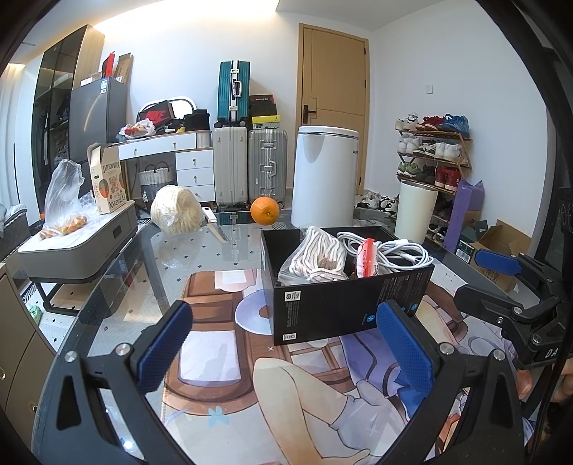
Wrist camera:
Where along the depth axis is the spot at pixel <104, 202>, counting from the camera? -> 790mm
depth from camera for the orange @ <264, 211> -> 458mm
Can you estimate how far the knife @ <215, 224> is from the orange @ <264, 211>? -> 120mm
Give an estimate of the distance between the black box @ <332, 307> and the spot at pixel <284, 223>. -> 345mm
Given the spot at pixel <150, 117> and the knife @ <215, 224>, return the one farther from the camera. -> The spot at pixel <150, 117>
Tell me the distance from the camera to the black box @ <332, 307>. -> 186mm
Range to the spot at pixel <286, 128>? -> 2196mm
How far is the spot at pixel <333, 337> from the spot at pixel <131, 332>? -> 225mm
